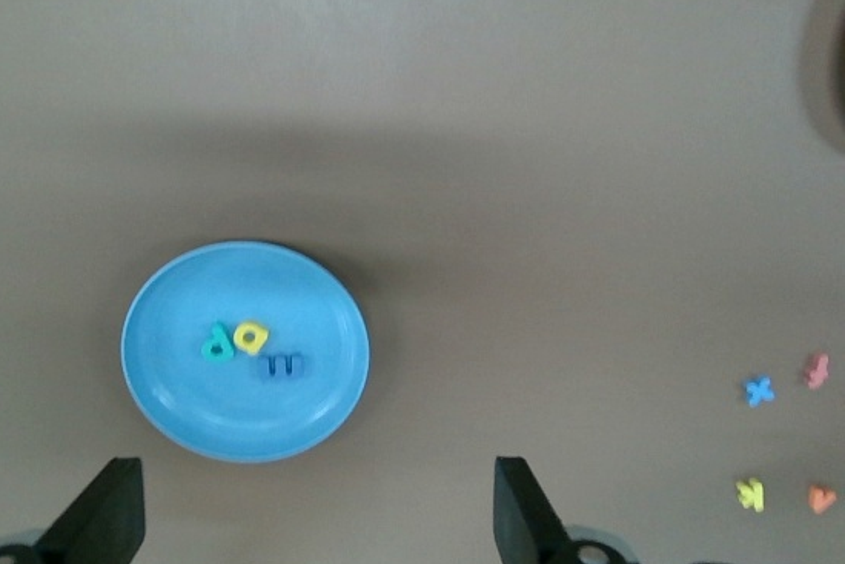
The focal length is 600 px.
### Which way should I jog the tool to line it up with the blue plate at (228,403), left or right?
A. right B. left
B. left

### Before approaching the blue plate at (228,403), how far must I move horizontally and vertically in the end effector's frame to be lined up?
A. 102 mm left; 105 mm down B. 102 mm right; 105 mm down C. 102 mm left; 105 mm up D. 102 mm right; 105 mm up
A. 102 mm left; 105 mm down

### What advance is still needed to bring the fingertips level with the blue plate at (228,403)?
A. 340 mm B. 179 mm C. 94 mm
A. 340 mm

